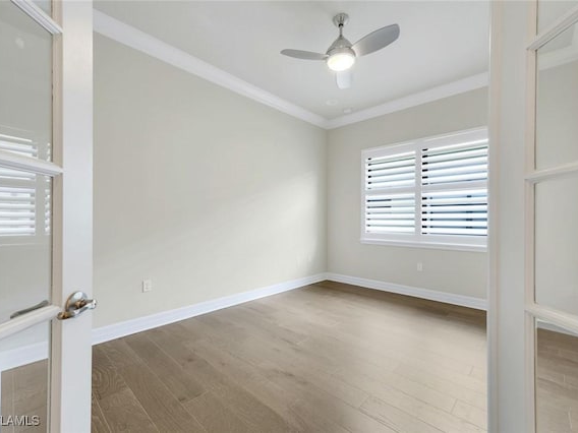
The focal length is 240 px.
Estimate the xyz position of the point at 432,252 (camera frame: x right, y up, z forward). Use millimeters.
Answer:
(2034, -507, 3367)

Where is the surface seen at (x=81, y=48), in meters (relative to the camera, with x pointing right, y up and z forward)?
(-0.59, 0.48, 0.71)

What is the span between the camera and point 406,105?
358 cm

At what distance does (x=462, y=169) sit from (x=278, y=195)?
2.55m

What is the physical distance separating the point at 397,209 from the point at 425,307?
1.45m

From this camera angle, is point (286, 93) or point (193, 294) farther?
point (286, 93)

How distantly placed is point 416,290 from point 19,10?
4122 mm

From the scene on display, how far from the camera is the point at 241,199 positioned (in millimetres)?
3306

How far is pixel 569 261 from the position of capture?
2.04 ft

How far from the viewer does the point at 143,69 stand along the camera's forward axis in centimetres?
249

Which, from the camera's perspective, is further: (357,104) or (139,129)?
(357,104)

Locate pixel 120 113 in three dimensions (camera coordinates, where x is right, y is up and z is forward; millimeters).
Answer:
(-1584, 977, 2341)

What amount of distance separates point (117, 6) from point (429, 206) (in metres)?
4.06

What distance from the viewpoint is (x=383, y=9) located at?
207cm

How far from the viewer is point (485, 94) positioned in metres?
3.03

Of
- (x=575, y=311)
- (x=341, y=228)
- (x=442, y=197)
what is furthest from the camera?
(x=341, y=228)

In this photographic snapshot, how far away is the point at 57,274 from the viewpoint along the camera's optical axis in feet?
2.13

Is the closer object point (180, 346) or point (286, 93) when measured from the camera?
point (180, 346)

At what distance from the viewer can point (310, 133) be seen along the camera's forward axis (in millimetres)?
4318

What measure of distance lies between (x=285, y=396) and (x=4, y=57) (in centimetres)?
189

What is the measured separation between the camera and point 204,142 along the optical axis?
293cm

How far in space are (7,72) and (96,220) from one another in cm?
187

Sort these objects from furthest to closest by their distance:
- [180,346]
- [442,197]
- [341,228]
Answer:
[341,228]
[442,197]
[180,346]
